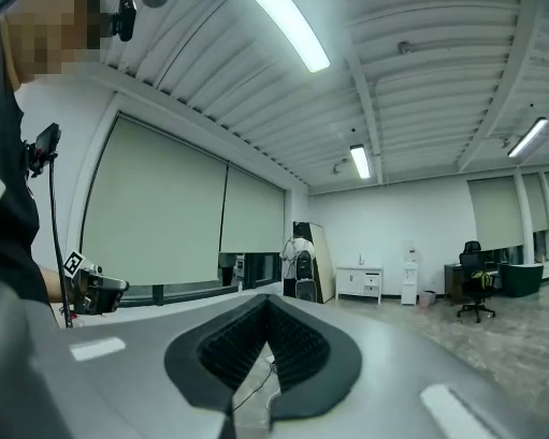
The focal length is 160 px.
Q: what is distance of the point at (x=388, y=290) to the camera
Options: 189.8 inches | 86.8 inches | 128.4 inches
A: 128.4 inches
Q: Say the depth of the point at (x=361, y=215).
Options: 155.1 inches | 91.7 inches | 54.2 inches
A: 155.1 inches
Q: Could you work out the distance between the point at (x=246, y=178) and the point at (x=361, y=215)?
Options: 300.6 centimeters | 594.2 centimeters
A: 300.6 centimeters
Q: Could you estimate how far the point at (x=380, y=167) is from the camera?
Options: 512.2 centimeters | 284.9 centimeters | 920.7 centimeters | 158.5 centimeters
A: 284.9 centimeters
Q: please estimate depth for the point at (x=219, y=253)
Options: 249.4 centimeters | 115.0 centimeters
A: 249.4 centimeters
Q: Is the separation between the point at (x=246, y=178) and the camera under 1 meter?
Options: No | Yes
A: No
